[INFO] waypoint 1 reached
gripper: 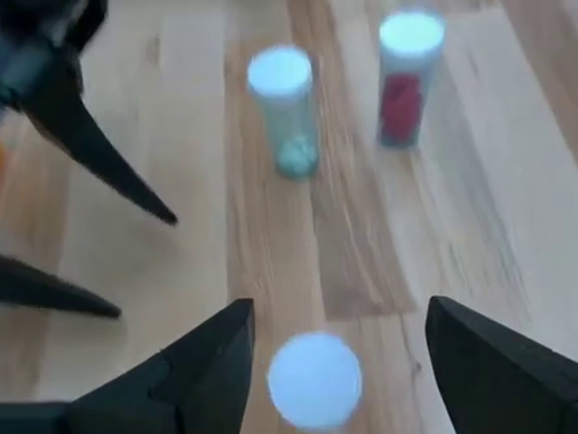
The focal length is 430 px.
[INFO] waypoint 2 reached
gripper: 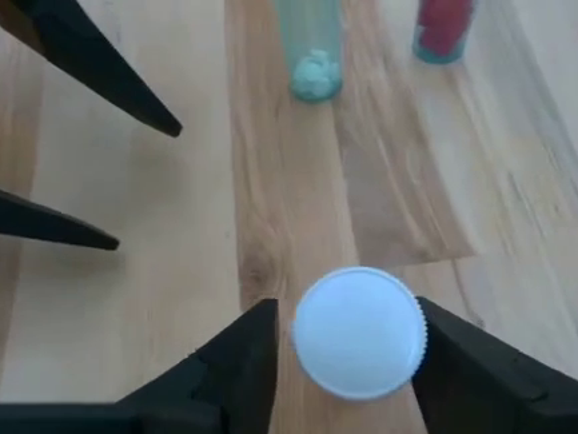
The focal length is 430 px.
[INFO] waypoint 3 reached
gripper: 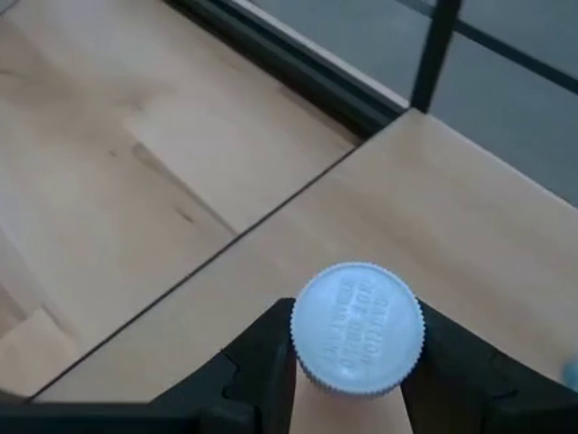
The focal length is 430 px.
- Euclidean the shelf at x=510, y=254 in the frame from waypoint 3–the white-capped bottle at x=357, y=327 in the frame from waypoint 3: 11.0 cm
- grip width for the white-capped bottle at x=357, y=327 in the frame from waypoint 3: 2.6 cm
